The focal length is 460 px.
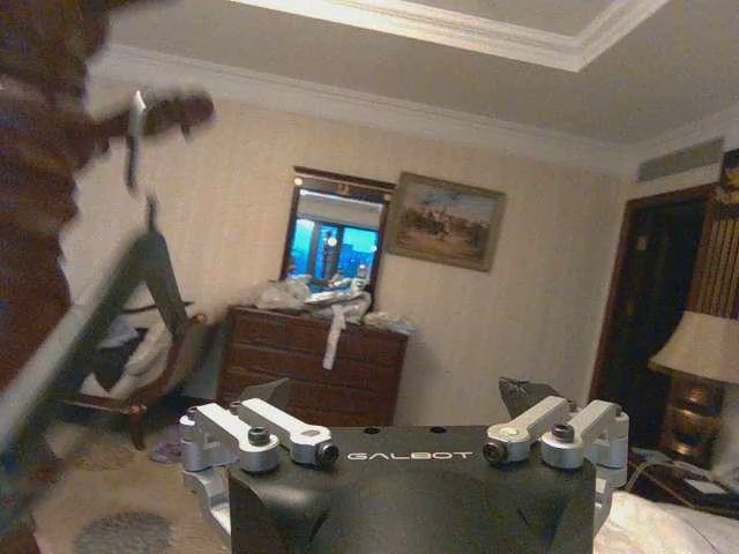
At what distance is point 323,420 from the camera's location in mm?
2941

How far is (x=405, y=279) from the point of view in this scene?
348.2 cm

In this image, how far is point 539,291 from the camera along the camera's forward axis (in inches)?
140.32

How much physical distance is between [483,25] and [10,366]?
2.618 meters

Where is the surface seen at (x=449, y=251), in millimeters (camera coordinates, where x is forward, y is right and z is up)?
(3489, 600, 244)

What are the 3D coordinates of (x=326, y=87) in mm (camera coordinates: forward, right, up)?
(3343, -332, 1443)

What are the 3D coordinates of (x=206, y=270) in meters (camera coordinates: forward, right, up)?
(3.373, -1.226, 0.091)

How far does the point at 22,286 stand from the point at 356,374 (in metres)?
2.704

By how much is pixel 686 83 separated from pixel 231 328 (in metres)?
2.961

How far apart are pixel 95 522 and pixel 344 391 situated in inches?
58.16

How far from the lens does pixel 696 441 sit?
2258 mm

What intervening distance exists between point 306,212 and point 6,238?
10.067ft

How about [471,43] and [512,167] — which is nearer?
[471,43]

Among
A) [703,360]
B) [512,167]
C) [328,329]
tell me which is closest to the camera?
[703,360]

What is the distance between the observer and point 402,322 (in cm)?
302.7

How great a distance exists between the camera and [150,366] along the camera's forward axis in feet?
8.737

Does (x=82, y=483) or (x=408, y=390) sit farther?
(x=408, y=390)

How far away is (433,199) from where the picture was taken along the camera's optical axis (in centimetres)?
345.7

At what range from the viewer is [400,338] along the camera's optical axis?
2.978 metres

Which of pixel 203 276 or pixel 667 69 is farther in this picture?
pixel 203 276

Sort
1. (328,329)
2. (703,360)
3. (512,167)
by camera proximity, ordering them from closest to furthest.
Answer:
(703,360) < (328,329) < (512,167)

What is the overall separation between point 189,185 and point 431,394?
2407 millimetres

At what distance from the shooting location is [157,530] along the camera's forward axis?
6.472ft
